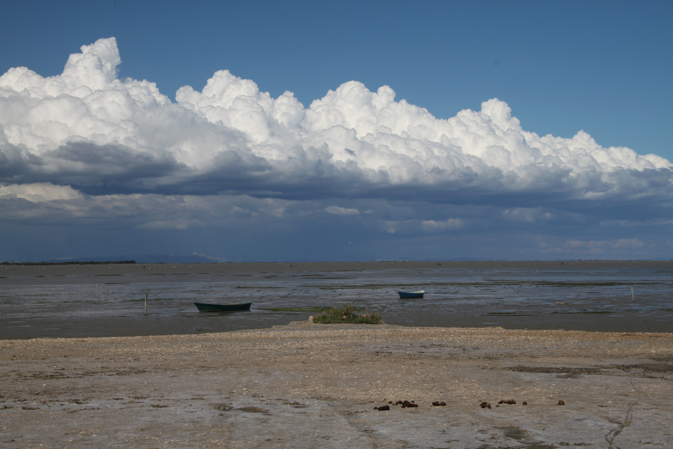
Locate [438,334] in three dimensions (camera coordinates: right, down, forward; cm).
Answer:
(509, 546, 2630)

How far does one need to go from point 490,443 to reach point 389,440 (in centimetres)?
169

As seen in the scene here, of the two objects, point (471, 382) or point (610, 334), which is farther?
point (610, 334)

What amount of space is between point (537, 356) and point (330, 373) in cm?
800

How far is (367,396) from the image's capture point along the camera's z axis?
12.7m

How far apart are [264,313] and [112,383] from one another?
1171 inches

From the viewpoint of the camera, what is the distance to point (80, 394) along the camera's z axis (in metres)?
13.0

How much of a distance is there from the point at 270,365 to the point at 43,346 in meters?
12.0

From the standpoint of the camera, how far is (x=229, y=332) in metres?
29.7

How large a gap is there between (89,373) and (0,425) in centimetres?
620

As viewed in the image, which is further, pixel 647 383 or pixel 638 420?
pixel 647 383

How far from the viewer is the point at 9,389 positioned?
44.5 ft

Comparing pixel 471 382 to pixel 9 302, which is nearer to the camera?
pixel 471 382

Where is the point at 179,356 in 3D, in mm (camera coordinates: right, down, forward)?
(-5847, 4889, 19672)

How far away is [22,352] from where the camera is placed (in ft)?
67.8

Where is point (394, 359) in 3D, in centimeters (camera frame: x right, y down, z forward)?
(203, 470, 1838)

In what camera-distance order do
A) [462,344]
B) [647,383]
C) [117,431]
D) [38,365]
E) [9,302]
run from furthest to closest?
1. [9,302]
2. [462,344]
3. [38,365]
4. [647,383]
5. [117,431]

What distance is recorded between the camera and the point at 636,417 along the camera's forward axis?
1045 centimetres

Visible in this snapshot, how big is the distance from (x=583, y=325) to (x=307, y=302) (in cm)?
2694

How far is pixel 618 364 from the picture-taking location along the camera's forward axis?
55.4 feet

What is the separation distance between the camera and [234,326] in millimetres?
35625

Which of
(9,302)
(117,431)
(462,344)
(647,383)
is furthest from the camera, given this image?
(9,302)

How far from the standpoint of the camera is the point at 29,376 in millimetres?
15414
